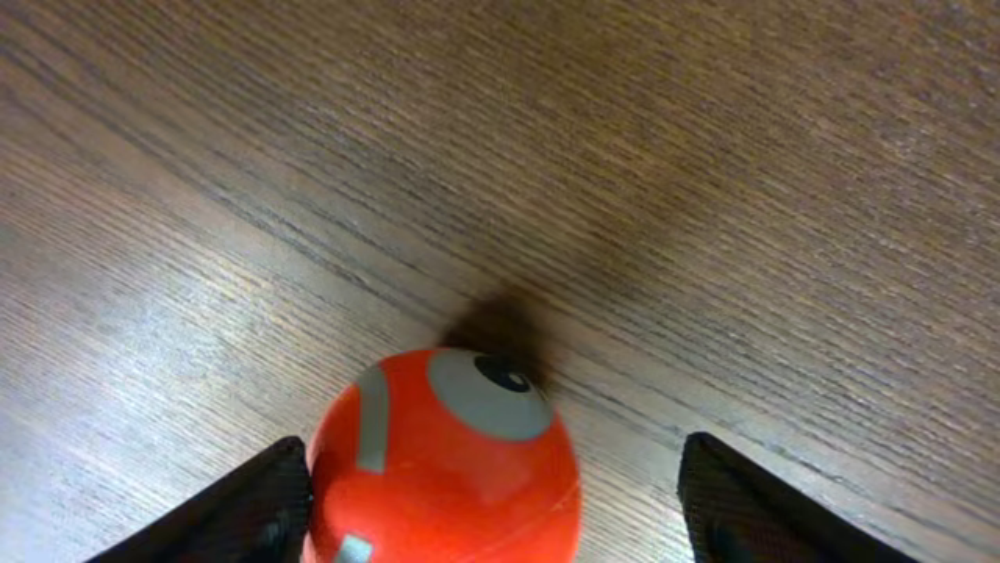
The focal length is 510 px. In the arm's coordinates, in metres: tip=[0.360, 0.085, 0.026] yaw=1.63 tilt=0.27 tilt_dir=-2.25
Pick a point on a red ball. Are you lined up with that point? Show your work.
Red ball: pixel (442, 462)
Where the gripper would land: (496, 462)
Offset right in the picture ≈ -0.007 m
Offset up in the picture ≈ 0.006 m
Picture right, in the arm's axes = (cos(yaw), sin(yaw)) = (cos(1.63), sin(1.63)) = (-0.059, 0.998)
Picture up, in the arm's axes = (-sin(yaw), cos(yaw)) = (-0.998, -0.059)
Move = offset right * picture right + offset up * picture up = -0.007 * (-0.059, 0.998) + 0.006 * (-0.998, -0.059) = (-0.006, -0.007) m
Goal = tip + move = (0.360, 0.085) + (-0.006, -0.007) = (0.354, 0.078) m
Length of the move = sqrt((-0.006)^2 + (-0.007)^2) = 0.009 m
Lined up (within 0.02 m)? 0.009 < 0.02, so yes
